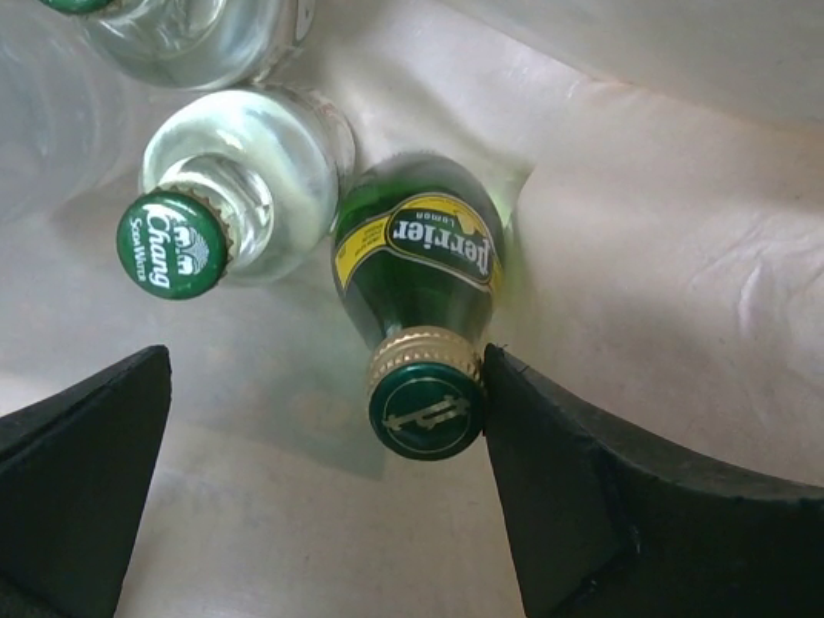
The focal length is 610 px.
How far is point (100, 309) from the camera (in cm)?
21.6
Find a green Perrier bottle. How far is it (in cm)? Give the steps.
Position in the image: (418, 228)
Endpoints: (346, 306), (492, 306)
Size in pixels = 492 - 346 = 146 px
Actual size ~ 4.4 cm
Depth = focal length * actual size / size in pixels = 610 * 4.4 / 146 = 18.4 cm
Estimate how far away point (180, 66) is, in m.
0.174
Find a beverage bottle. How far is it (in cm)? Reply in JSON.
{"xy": [245, 169], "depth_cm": 17.2}
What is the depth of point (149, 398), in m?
0.134
